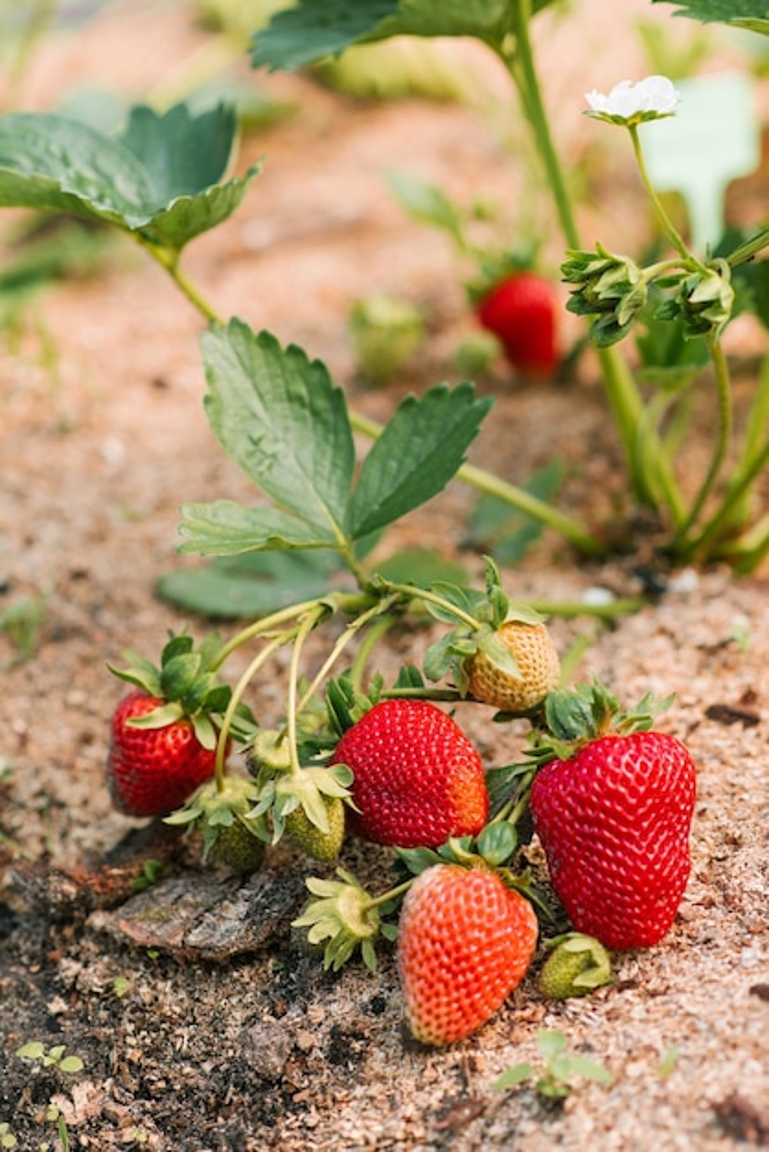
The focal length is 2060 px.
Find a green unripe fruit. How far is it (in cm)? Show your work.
Position in the image: (574, 967)
Edge pixels: (539, 989), (606, 950)
Apparent size = √((606 - 539)² + (989 - 950)²) = 78 px
Physical size ≈ 1.6 cm
Distance from the camera = focal length × physical size / apparent size = 2060 × 1.6 / 78 = 42.3 cm
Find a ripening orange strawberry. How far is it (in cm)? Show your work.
Position in the image: (528, 668)
Edge pixels: (481, 700), (550, 637)
Apparent size = √((550 - 481)² + (700 - 637)²) = 93 px
Physical size ≈ 2.1 cm
Distance from the camera = focal length × physical size / apparent size = 2060 × 2.1 / 93 = 46.5 cm
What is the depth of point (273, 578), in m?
0.591
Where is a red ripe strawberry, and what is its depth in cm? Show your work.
Position in the image: (619, 834)
Edge pixels: (619, 735), (619, 948)
Apparent size = 948 - 735 = 213 px
Physical size ≈ 4.5 cm
Distance from the camera = focal length × physical size / apparent size = 2060 × 4.5 / 213 = 43.5 cm
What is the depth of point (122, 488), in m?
0.665
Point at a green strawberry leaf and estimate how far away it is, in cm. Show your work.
Position in the image: (282, 424)
Edge pixels: (219, 326), (361, 534)
Apparent size = √((361 - 219)² + (534 - 326)²) = 252 px
Physical size ≈ 6.3 cm
Distance from the camera = focal length × physical size / apparent size = 2060 × 6.3 / 252 = 51.5 cm
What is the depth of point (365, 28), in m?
0.551
